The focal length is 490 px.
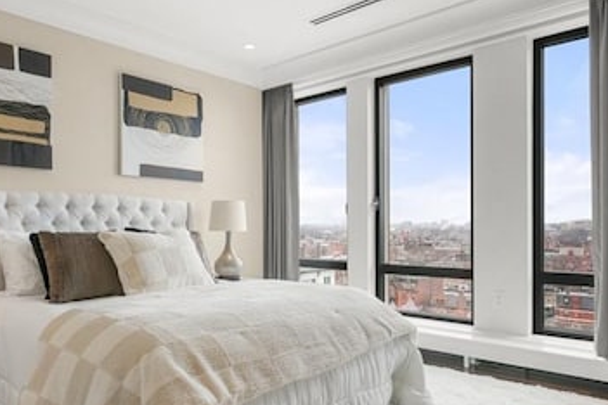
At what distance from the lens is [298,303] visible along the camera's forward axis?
2.24 meters

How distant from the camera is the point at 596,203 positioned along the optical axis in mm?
3306

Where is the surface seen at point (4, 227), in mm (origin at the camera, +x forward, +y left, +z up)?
(3092, 1961, -168)

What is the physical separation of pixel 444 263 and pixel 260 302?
253cm

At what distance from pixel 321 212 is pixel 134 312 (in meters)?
3.31

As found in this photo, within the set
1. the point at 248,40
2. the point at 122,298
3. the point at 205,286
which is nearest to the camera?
the point at 122,298

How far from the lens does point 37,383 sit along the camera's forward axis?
5.95 feet

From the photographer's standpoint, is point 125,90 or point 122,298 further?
point 125,90

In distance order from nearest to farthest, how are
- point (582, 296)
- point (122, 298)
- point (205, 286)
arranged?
point (122, 298) → point (205, 286) → point (582, 296)

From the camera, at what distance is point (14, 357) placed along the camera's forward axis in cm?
224

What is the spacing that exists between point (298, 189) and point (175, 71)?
1643 mm

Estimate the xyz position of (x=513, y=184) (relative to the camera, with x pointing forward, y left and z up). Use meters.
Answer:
(3.74, -1.57, 0.13)

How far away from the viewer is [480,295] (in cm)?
386

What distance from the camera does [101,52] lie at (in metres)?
3.80

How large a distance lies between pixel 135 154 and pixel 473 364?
313 centimetres

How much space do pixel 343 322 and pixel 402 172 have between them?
258 cm

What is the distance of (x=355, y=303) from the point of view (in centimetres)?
247

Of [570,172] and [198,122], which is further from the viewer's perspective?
[198,122]

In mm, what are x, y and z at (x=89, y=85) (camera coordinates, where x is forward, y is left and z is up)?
(3714, 1654, 889)

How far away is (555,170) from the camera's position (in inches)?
147

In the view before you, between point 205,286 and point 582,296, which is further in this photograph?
point 582,296

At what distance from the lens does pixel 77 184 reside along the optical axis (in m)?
3.60

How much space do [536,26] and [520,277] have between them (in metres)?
1.84
